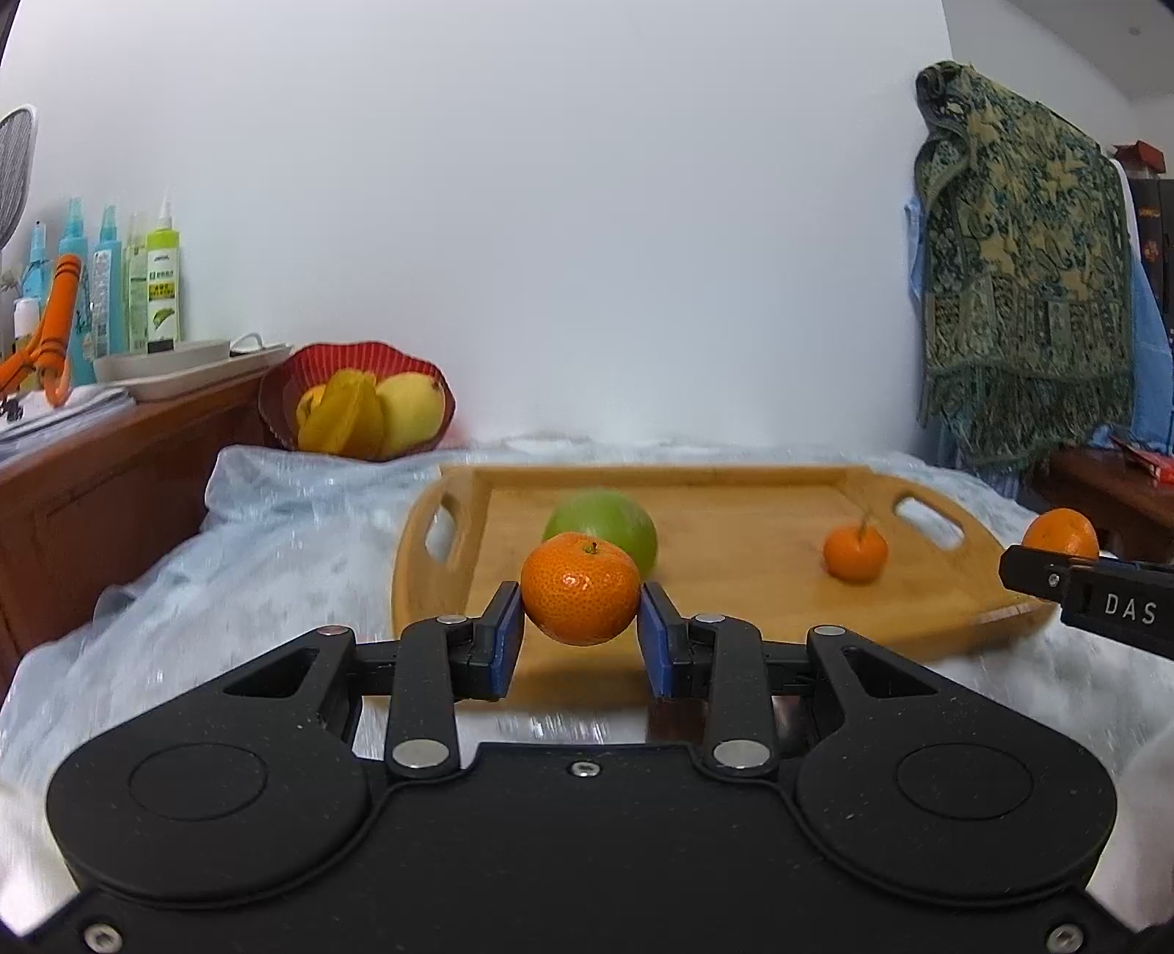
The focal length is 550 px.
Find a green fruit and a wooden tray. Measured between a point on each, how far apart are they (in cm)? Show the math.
Green fruit: at (601, 511), depth ≈ 26.2 cm
Wooden tray: at (743, 534), depth ≈ 36.7 cm
Offset in the image plane ≈ 10.6 cm
Depth offset = 36.7 − 26.2 = 10.5 cm
Distance = √(offset in the image plane² + depth offset²) = √(10.6² + 10.5²) = 14.9 cm
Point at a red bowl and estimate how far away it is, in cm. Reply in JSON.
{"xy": [312, 365], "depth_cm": 60.4}
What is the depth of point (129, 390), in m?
0.363
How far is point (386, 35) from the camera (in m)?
0.554
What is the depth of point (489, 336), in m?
0.701
